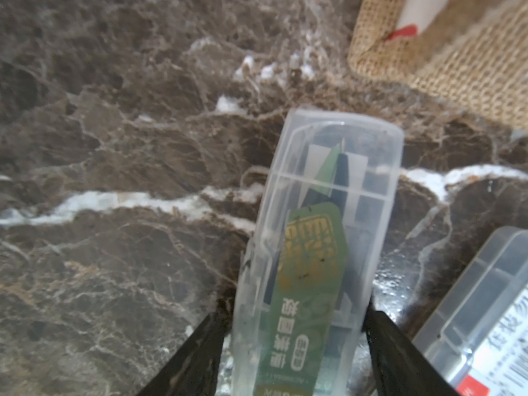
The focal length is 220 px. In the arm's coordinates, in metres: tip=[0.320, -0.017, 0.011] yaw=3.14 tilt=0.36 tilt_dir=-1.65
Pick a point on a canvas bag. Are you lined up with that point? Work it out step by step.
Canvas bag: pixel (512, 85)
Going straight down, the gripper lands at: (295, 325)
Offset right in the picture ≈ 0.064 m
Offset up in the picture ≈ 0.084 m
Picture right, in the arm's axes = (cos(yaw), sin(yaw)) = (cos(3.14), sin(3.14)) = (-1.000, 0.002)
Picture up, in the arm's axes = (-sin(yaw), cos(yaw)) = (-0.002, -1.000)
Move = offset right × picture right + offset up × picture up = 0.064 × (-1.000, 0.002) + 0.084 × (-0.002, -1.000) = (-0.064, -0.084) m
Goal = tip + move = (0.320, -0.017) + (-0.064, -0.084) = (0.256, -0.101) m
Distance to move = √((-0.064)² + (-0.084)²) = 0.106 m
Lined up (within 0.02 m)? 0.106 ≥ 0.02, so no
